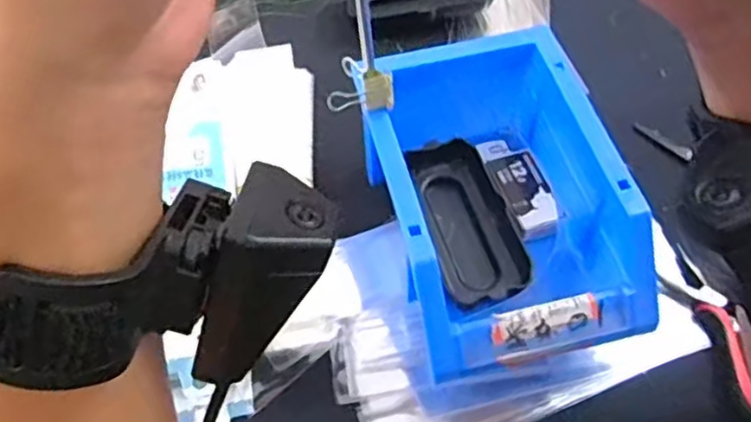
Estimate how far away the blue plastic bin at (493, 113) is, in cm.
40.2
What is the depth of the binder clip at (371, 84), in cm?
37.6
